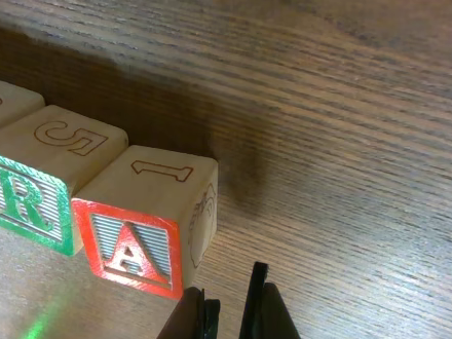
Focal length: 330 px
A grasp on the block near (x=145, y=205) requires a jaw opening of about 0.043 metres.
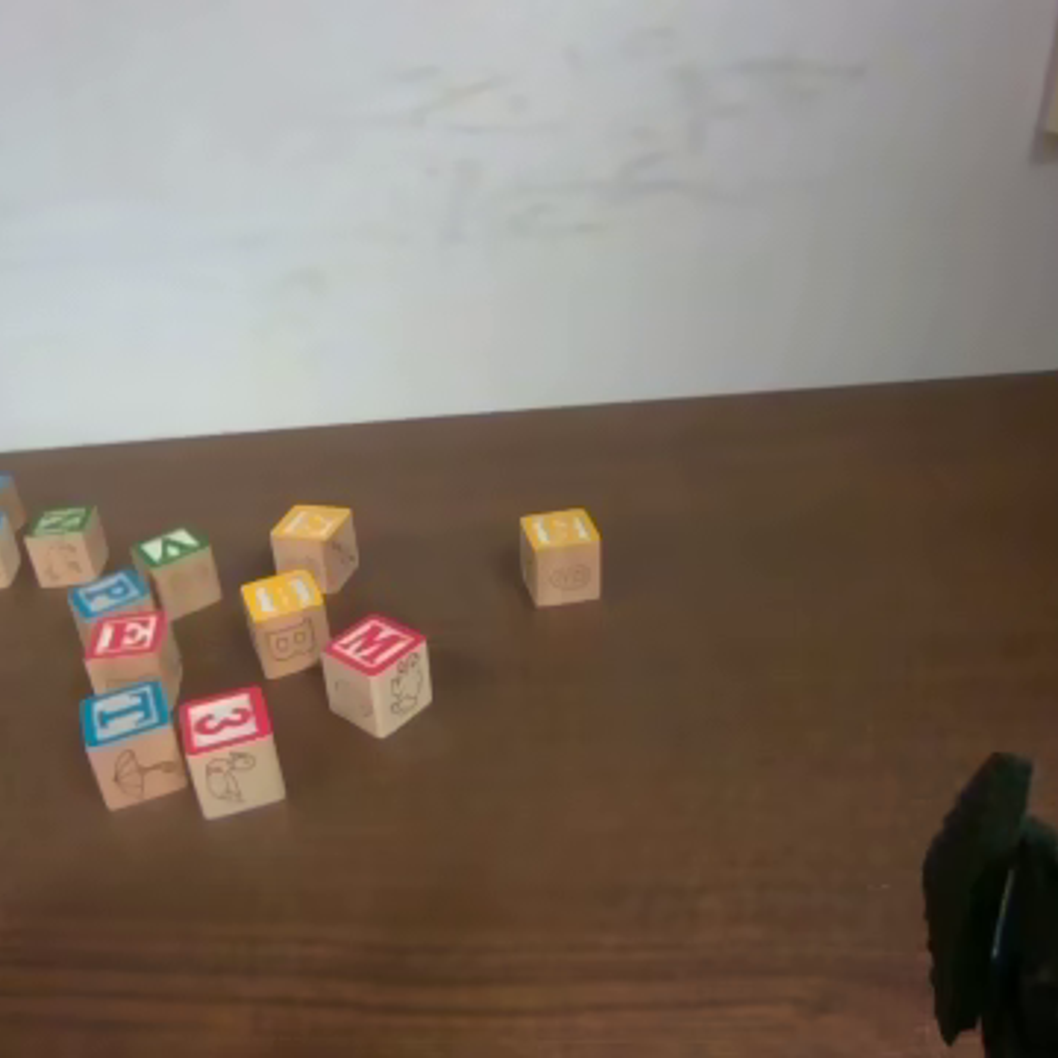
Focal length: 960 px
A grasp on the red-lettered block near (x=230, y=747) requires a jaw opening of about 0.030 metres.
